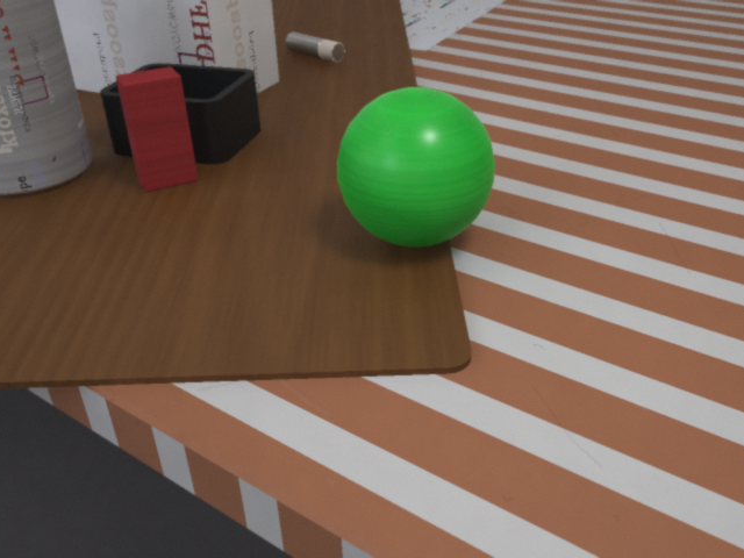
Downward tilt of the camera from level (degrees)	33
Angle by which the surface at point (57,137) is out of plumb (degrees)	0
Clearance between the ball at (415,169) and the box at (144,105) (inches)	4
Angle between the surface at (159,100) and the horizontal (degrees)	90
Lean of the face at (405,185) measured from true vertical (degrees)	13
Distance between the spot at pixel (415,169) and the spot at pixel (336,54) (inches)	12
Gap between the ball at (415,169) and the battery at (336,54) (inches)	9
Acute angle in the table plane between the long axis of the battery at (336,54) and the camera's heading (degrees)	48
